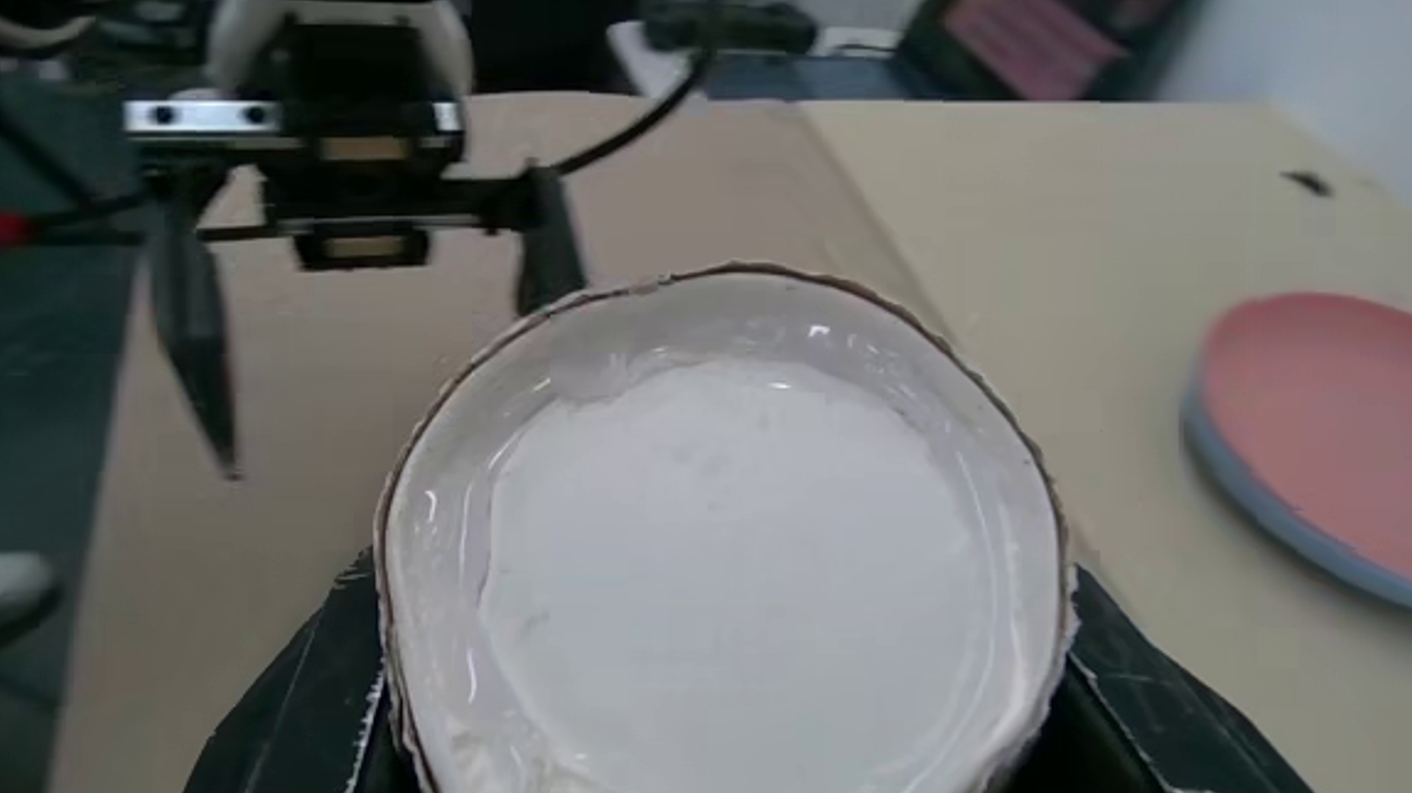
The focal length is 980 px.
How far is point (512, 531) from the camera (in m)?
0.07
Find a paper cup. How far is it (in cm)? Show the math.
Position in the image: (723, 573)
Opposite edges: (389, 660), (1066, 589)
Size in pixels = sqrt((1066 - 389)^2 + (660 - 589)^2) = 681 px
True size: about 4.6 cm
Depth = focal length * true size / size in pixels = 980 * 4.6 / 681 = 6.6 cm
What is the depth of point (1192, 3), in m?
0.80
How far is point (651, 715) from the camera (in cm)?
6.5
